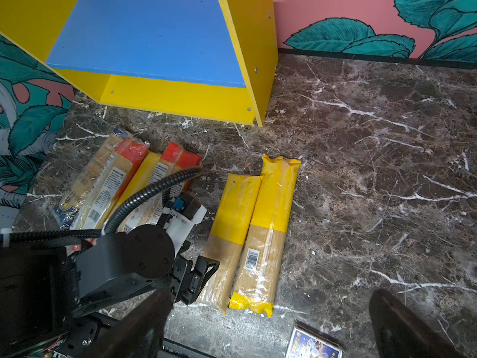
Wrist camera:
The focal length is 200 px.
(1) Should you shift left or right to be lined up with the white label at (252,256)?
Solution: left
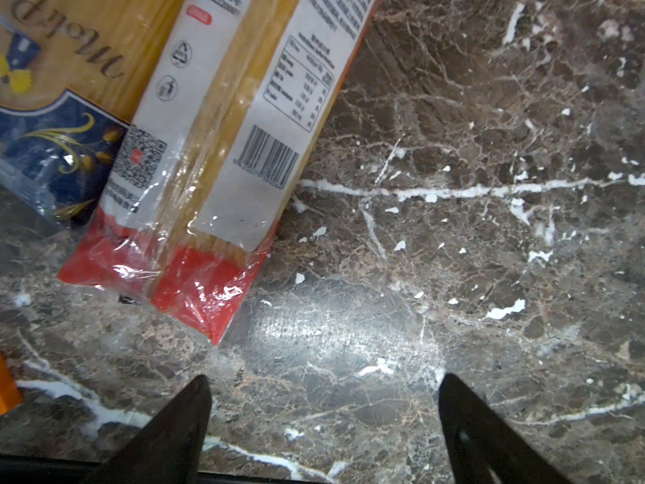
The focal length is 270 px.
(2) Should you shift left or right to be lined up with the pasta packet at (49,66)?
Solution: left
